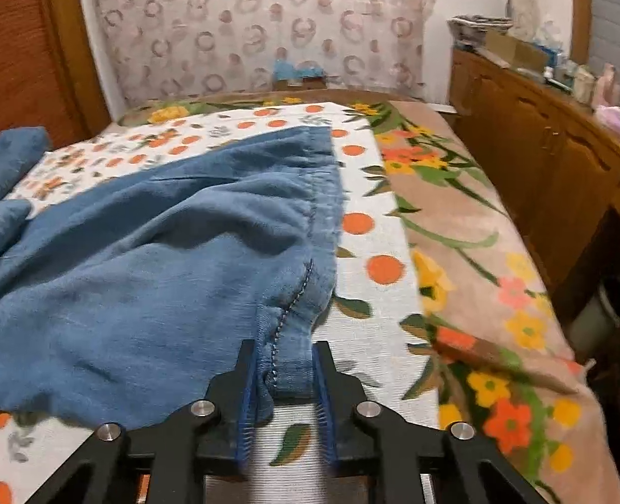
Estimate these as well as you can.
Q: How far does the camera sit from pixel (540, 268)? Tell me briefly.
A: The range from the camera to pixel (540, 268) is 88.2cm.
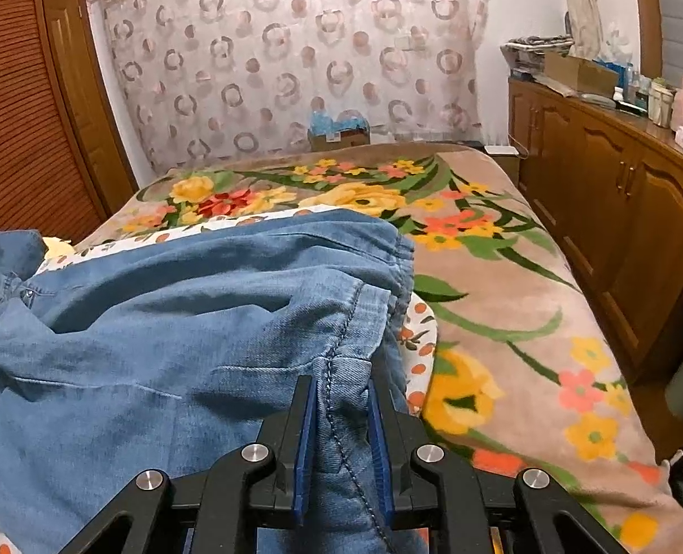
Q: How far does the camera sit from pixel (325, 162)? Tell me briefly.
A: The range from the camera to pixel (325, 162) is 122.0cm.
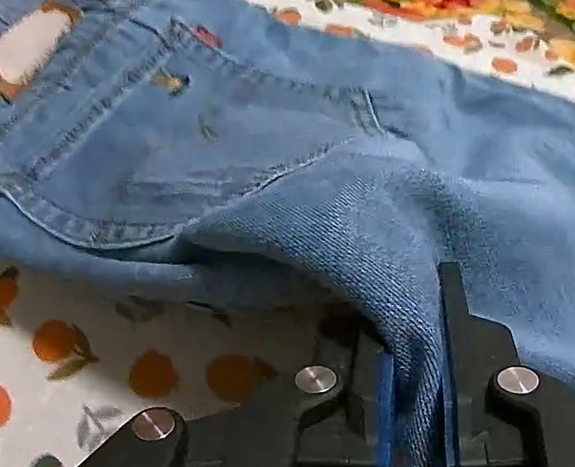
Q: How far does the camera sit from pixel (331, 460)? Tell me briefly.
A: The range from the camera to pixel (331, 460) is 7.0cm.
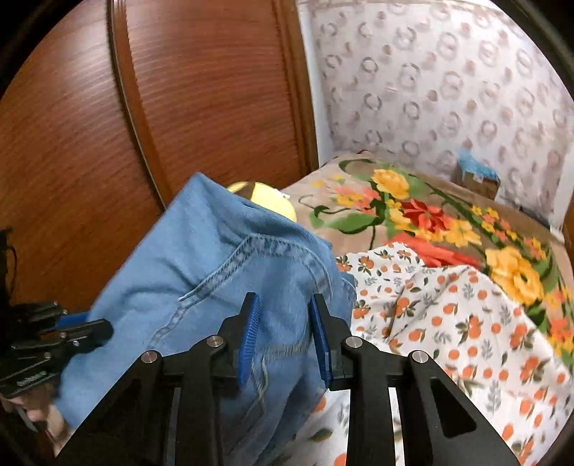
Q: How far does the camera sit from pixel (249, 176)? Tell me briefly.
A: The range from the camera to pixel (249, 176) is 97.1cm.
